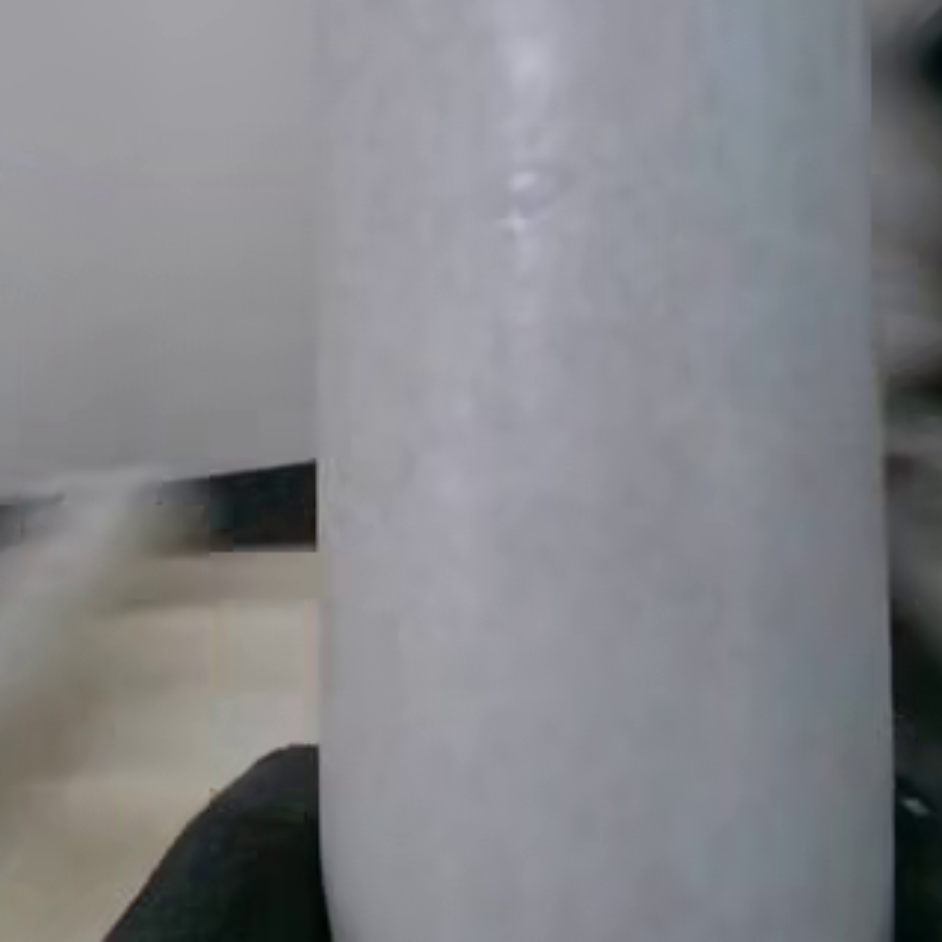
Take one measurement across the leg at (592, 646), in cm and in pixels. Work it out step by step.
Physical span ≈ 3.2 cm
Edge pixels: (326, 650), (887, 642)
Span in pixels = √((887 − 326)² + (650 − 642)²) = 561 px
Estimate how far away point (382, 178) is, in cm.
6.7
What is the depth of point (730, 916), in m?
0.06
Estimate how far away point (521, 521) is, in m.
0.06
